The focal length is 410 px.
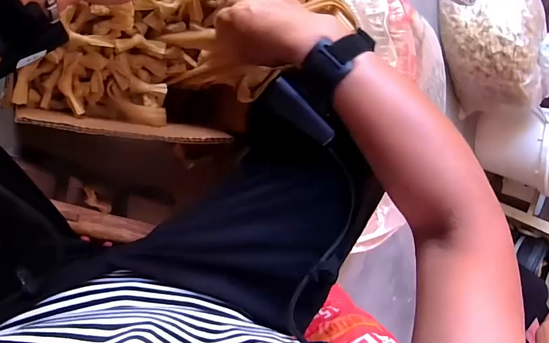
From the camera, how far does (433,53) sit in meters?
0.66

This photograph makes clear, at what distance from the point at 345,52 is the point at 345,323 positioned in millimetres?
430

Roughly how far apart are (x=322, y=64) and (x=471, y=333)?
0.763ft

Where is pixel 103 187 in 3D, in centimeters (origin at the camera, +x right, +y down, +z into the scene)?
(-29.4, 2.9, 66.4)

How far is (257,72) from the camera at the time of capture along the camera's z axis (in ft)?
1.57

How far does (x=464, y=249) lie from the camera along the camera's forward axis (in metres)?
0.27

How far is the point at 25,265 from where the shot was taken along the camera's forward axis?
275 millimetres

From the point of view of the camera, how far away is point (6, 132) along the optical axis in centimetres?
56.6

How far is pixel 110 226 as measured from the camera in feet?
1.42

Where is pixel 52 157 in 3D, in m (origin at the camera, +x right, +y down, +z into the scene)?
(-0.367, -0.025, 0.612)

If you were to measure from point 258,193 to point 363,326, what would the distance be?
32.5 centimetres

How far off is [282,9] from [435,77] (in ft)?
1.42

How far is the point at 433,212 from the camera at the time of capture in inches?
11.92

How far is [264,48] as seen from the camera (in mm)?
379

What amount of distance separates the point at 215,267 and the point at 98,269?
0.10 meters

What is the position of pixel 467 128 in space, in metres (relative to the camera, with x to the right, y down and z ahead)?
(0.752, -0.154, 1.434)

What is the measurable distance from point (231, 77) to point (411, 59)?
286 millimetres

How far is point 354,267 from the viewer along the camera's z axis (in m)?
1.21
